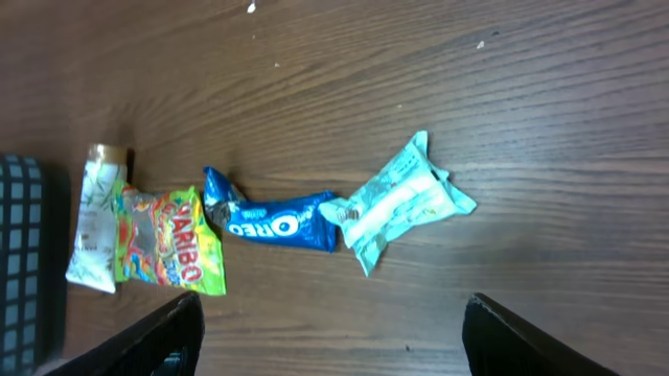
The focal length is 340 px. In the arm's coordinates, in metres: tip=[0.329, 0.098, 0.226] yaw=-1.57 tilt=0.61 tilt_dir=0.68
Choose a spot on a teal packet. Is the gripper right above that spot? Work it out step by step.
Teal packet: pixel (408, 197)
Where the gripper would land: (437, 232)
Gap right in the image: about -0.017 m
Gap up in the image: about 0.032 m
Image right, in the arm's axes = (cos(yaw), sin(yaw)) = (cos(-1.57), sin(-1.57)) = (0.001, -1.000)
Image up, in the arm's axes = (-sin(yaw), cos(yaw)) = (1.000, 0.001)
Move = gap right * image right + gap up * image up = -0.017 * (0.001, -1.000) + 0.032 * (1.000, 0.001) = (0.032, 0.017) m
New position = tip + move = (0.329, 0.098) + (0.032, 0.017) = (0.361, 0.115) m
Length of the move = sqrt(0.032^2 + 0.017^2) = 0.036 m
Lined up (within 0.02 m)? 0.036 >= 0.02, so no
